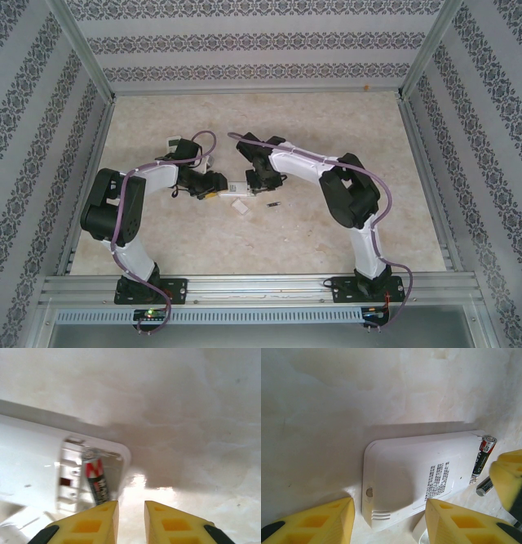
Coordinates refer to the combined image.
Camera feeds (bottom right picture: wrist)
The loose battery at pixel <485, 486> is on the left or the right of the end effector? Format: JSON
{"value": "right"}
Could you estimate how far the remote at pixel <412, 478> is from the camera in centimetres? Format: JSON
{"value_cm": 8.9}
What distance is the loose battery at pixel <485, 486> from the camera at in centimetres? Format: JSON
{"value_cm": 20.0}
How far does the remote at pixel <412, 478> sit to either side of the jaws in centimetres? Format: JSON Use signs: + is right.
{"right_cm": 1.2}
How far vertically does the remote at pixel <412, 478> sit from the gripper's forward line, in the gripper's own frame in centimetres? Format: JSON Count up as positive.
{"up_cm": 1.7}
